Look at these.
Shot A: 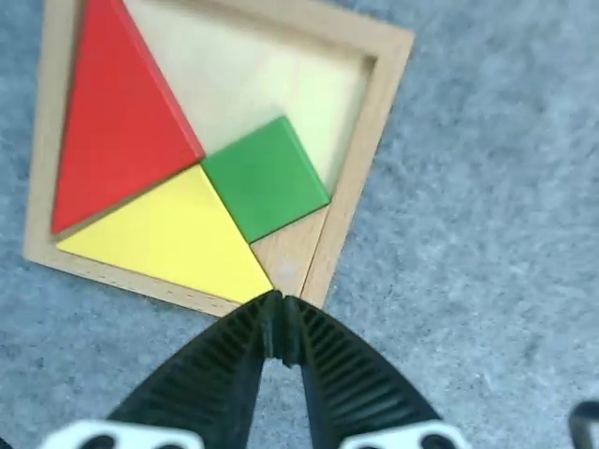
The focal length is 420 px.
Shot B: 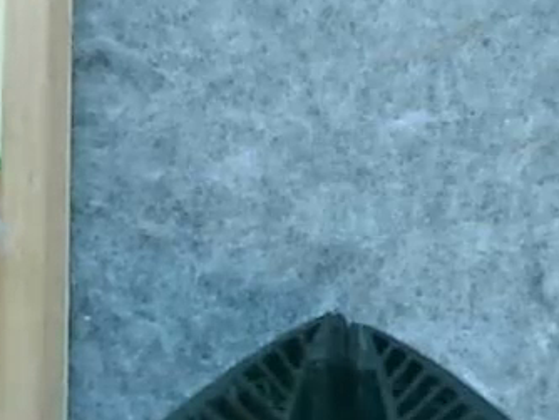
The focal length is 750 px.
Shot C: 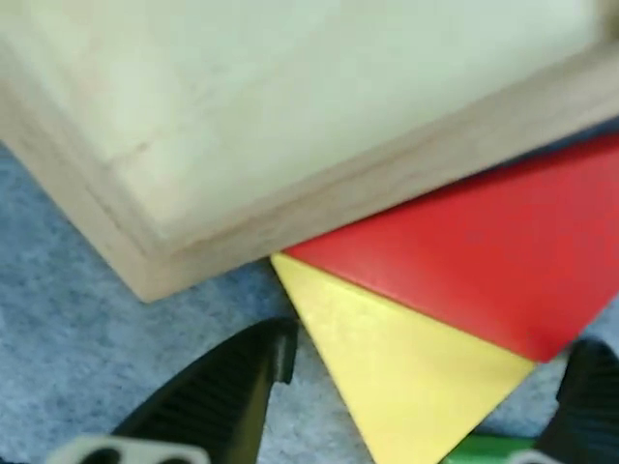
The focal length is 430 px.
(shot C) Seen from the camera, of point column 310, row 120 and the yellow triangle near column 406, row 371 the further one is the yellow triangle near column 406, row 371.
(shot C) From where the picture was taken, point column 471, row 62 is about 0.082 m away.
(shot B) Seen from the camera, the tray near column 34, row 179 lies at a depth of 0.153 m.
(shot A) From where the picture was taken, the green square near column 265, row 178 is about 0.153 m away.
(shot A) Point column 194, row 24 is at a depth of 0.146 m.
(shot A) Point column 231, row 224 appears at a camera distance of 0.159 m.
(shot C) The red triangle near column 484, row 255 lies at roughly 0.099 m from the camera.
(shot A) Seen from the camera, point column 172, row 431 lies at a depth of 0.076 m.
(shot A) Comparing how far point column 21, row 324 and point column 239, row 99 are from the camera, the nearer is point column 239, row 99.
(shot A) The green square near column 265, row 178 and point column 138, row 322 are 0.087 m apart.
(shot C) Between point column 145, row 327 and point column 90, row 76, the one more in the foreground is point column 90, row 76.
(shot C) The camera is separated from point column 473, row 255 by 0.099 m.
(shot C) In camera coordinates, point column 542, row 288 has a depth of 0.101 m.
